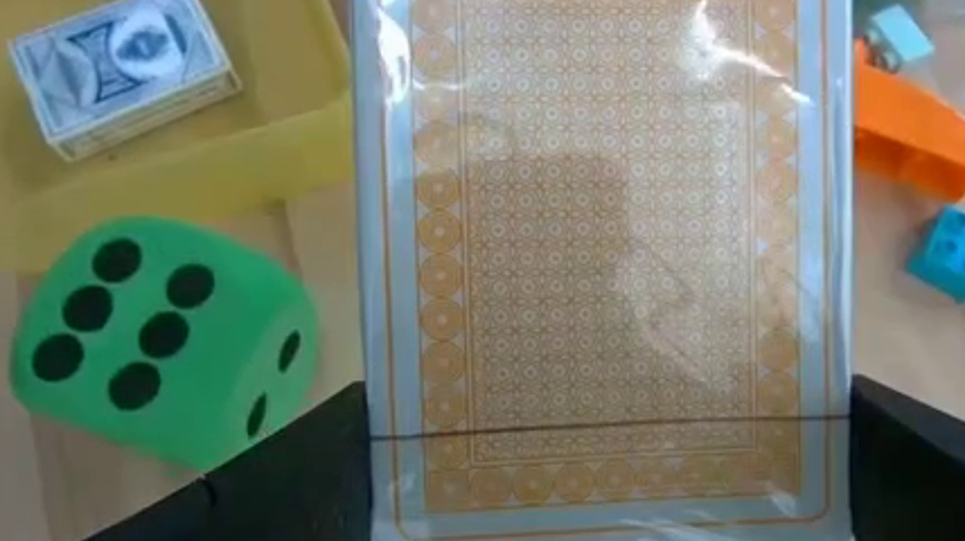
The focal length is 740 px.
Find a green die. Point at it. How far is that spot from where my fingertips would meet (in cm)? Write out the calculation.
Where the fingertips would meet: pixel (623, 420), depth ≈ 10.9 cm
Green die: pixel (163, 352), depth ≈ 24.7 cm
Forward = object depth - fingertip depth = 24.7 - 10.9 = 13.8 cm
Right of the fingertips ≈ -14.2 cm
Down from the fingertips ≈ 0.1 cm
Distance = √(forward² + right² + down²) = √(13.8² + (-14.2)² + 0.1²) = 19.8 cm
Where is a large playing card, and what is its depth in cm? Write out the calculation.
Position in the image: (605, 131)
Edge pixels: (361, 233), (846, 233)
Apparent span = 846 - 361 = 485 px
Physical span ≈ 6.3 cm
Distance from the camera = focal length × physical span / apparent span = 740 × 6.3 / 485 = 9.6 cm
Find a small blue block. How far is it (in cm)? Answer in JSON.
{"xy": [954, 258], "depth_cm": 34.0}
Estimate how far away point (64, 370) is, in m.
0.243
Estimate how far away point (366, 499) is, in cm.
9.2
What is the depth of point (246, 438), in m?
0.278
